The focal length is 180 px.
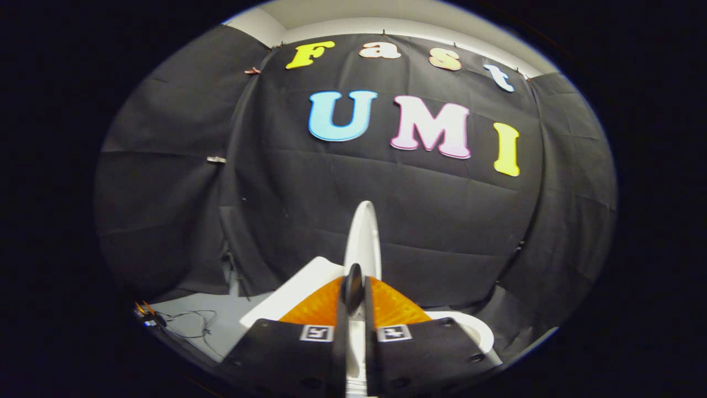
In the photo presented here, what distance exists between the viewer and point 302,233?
81.3cm

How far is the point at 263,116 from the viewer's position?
770 millimetres

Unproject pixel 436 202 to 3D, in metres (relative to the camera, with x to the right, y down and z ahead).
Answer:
(0.317, -0.018, 0.695)

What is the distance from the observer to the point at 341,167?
73.8 centimetres

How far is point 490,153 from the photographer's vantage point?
2.101 feet

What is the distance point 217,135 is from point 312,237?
84.0cm

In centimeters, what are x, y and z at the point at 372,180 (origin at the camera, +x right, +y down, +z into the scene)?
(5.4, -12.1, 72.4)

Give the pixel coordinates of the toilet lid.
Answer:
[363, 237]

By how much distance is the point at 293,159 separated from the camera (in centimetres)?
76.6

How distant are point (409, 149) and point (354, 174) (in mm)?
260

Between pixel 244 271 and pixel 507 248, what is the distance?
1544 millimetres

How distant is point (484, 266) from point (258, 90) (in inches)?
67.32

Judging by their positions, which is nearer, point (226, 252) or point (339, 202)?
point (339, 202)

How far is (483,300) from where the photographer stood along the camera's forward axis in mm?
758

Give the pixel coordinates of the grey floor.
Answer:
(221, 315)

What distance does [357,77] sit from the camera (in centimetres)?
68.8

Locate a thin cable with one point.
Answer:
(190, 323)

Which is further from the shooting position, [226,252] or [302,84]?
[226,252]

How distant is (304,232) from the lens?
31.92 inches
